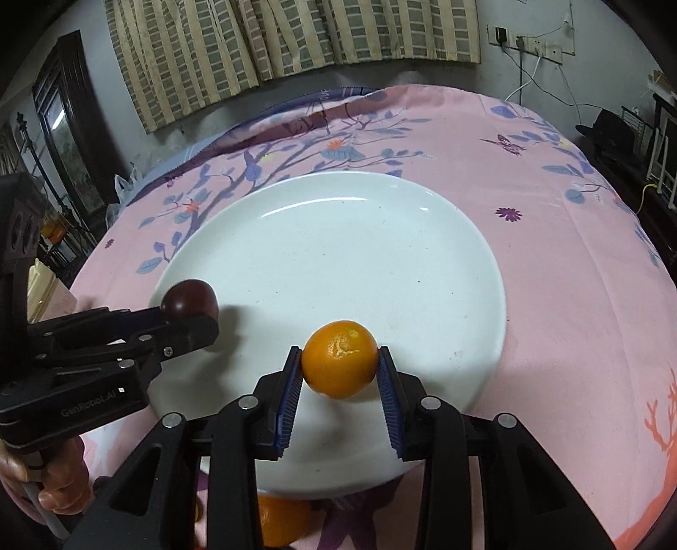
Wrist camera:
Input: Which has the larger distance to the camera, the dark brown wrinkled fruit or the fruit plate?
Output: fruit plate
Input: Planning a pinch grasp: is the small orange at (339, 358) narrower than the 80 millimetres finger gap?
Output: Yes.
